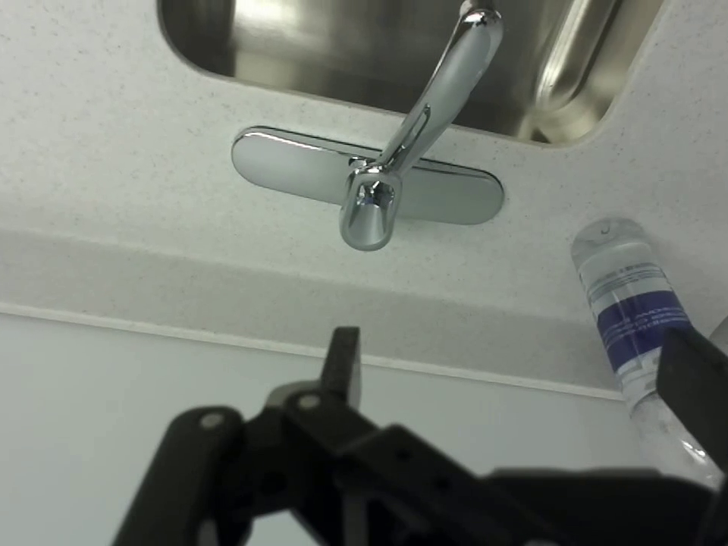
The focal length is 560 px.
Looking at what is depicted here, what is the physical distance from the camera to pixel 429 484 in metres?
0.084

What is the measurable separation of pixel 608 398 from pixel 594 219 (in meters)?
0.190

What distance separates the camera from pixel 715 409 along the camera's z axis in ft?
0.414

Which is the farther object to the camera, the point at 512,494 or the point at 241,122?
the point at 241,122

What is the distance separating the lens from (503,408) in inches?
21.33

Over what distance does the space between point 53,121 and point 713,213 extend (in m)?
0.623

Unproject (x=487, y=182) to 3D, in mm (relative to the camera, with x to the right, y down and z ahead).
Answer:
(116, -85, 515)

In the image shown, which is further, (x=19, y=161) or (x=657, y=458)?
(x=19, y=161)

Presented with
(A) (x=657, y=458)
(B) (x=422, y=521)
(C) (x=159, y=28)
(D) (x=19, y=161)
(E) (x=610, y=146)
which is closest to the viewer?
(B) (x=422, y=521)

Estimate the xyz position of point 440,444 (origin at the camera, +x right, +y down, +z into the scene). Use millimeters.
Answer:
(69, 156, 501)

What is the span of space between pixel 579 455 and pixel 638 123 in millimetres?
309

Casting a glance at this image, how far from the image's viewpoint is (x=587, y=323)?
2.087ft

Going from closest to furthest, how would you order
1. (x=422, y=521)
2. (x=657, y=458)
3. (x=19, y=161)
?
(x=422, y=521) → (x=657, y=458) → (x=19, y=161)

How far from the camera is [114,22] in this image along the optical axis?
44.8cm

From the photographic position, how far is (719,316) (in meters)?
0.627

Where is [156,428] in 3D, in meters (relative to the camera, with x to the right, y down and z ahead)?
(-0.167, 0.126, 0.462)

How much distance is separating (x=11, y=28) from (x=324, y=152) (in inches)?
10.17

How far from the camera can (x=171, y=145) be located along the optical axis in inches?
20.31

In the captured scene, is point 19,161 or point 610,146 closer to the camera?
point 610,146

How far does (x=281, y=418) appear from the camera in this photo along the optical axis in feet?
0.372

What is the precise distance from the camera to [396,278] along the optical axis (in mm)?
608

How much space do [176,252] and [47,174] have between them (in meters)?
0.134

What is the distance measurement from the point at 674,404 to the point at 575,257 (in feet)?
1.436
